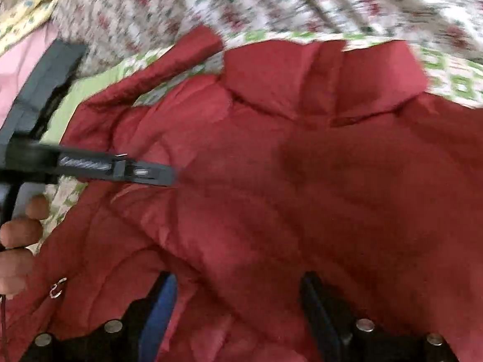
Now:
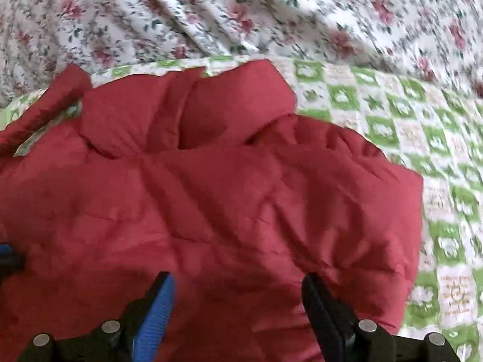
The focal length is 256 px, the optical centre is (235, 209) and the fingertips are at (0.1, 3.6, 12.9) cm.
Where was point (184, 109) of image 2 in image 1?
[340, 75]
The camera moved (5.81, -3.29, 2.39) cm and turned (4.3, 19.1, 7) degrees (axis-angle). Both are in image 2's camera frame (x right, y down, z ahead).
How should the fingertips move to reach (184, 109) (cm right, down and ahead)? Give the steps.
Same point in image 1: (340, 75)
Lens distortion: too large to triangulate
Depth by eye: about 22.8 cm
Right of the camera: about -4.8 cm
Down from the camera: about -9.6 cm
From the fingertips = (right, down, depth) - fingertips = (-4.8, -9.6, 22.8) - (0.1, 3.6, 12.9) = (-4.9, -13.2, 9.9) cm
Is that point where the fingertips would close? no
